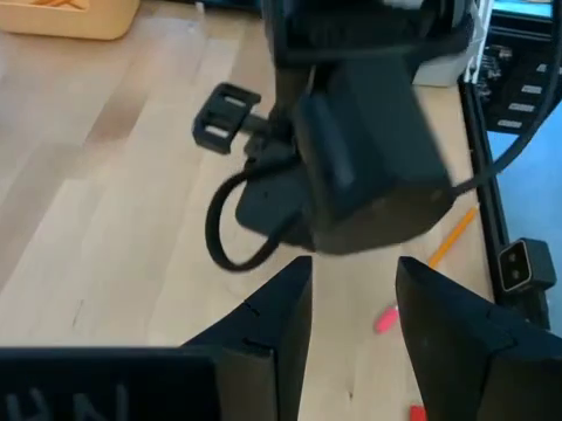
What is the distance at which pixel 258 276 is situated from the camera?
0.382 meters

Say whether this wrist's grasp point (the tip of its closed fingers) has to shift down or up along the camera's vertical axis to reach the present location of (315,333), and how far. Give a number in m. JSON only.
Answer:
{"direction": "down", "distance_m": 0.095}

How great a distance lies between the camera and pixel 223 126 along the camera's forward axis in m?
0.279

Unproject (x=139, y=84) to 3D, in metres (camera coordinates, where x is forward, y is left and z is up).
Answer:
(0.529, 0.187, 0.169)

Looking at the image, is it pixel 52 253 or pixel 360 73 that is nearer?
pixel 360 73

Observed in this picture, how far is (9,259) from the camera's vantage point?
0.393 metres

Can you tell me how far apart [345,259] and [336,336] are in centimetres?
8.1

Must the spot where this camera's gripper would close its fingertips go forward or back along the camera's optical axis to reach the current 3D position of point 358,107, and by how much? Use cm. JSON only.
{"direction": "forward", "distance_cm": 2.4}

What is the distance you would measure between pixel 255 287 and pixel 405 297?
29.4 cm

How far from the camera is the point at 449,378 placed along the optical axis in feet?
0.228

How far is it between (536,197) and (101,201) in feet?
5.105

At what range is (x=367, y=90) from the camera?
0.134 metres

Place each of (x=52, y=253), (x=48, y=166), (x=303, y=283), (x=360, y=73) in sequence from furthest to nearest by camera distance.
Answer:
(x=48, y=166) → (x=52, y=253) → (x=360, y=73) → (x=303, y=283)

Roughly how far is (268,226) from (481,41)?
0.474m

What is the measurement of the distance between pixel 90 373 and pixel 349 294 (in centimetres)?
35.2

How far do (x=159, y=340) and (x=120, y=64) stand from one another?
0.394m

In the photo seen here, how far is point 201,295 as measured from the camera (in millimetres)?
372

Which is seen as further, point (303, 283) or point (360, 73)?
point (360, 73)

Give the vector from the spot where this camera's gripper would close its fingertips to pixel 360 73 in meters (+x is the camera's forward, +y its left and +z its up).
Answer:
(0.030, -0.008, 0.071)

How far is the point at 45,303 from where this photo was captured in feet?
1.210

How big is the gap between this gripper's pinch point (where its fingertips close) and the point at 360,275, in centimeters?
28.4

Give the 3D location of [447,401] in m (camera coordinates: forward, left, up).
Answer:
(0.070, -0.033, -0.037)

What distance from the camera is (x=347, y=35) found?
5.62 inches

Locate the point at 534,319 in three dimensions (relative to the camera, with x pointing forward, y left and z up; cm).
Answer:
(32.6, -23.4, -10.2)

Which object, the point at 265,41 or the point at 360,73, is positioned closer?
the point at 360,73

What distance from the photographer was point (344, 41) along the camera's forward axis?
0.469ft

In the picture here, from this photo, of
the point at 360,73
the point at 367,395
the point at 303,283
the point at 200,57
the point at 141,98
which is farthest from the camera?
the point at 200,57
